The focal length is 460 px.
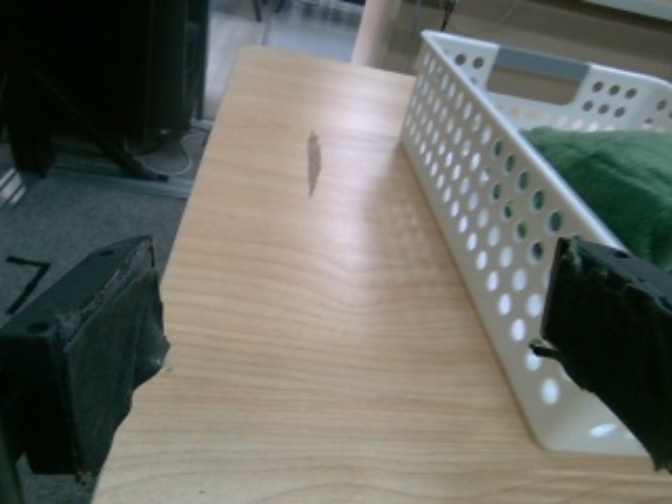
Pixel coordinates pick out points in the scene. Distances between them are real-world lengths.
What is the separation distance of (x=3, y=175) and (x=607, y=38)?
1.893 meters

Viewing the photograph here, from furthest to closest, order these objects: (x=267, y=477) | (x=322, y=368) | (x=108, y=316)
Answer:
(x=322, y=368) > (x=267, y=477) > (x=108, y=316)

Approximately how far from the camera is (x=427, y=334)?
0.217m

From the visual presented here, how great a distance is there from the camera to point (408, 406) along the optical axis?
0.184m

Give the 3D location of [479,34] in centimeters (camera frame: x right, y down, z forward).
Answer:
(46.9, -71.3, 152.0)

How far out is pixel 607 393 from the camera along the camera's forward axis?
0.277ft

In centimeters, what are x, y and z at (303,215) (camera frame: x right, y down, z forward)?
(-1.9, -2.1, 26.7)

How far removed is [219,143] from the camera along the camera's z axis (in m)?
0.308

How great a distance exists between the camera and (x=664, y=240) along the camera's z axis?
0.220 metres

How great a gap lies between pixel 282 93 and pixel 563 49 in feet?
4.893

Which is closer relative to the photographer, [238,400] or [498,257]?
[238,400]

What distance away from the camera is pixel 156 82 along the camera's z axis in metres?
1.254

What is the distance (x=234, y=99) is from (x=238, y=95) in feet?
0.036

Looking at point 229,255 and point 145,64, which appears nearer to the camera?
point 229,255

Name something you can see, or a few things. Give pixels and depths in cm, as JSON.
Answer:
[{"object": "basket wall", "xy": [492, 190], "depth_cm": 22.9}, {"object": "green cloth", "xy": [639, 190], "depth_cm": 23.1}]

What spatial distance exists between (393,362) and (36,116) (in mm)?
1345

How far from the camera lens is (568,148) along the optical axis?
27.7 cm

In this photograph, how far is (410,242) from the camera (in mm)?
271
